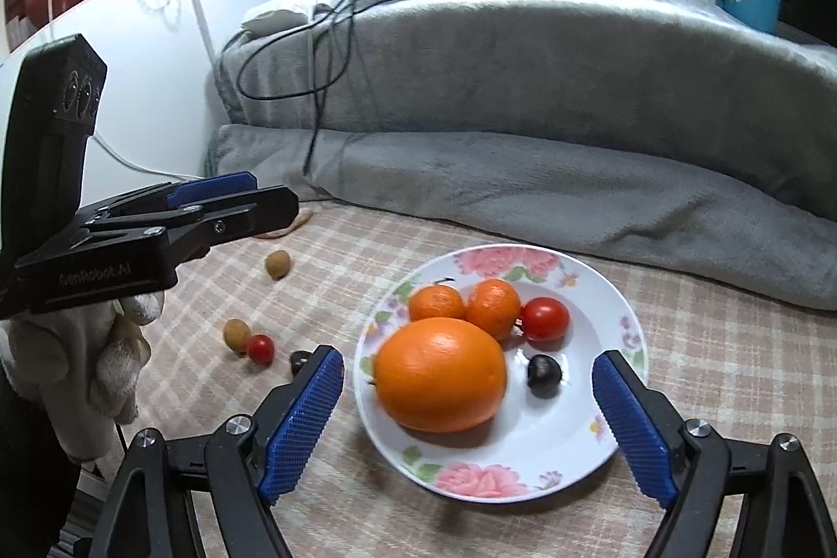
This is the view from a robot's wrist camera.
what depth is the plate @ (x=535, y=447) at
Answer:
180 mm
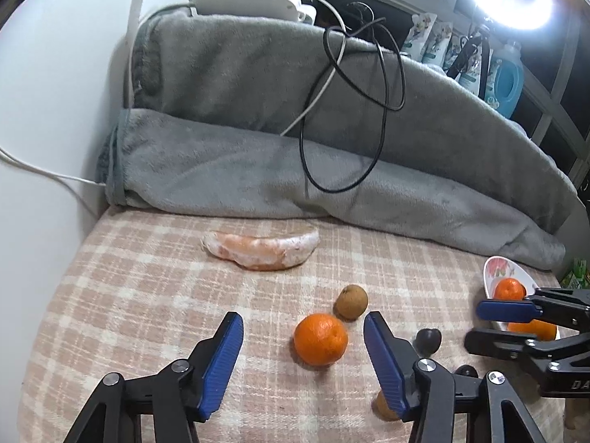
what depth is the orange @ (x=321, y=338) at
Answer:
151 mm
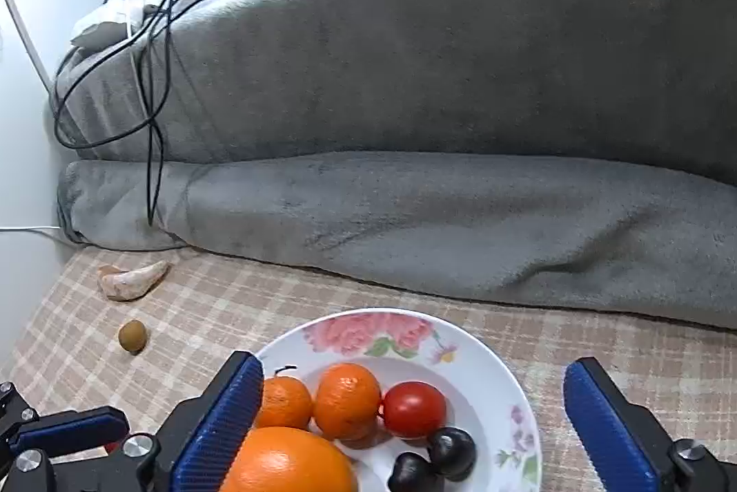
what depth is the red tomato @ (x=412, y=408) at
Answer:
198 mm
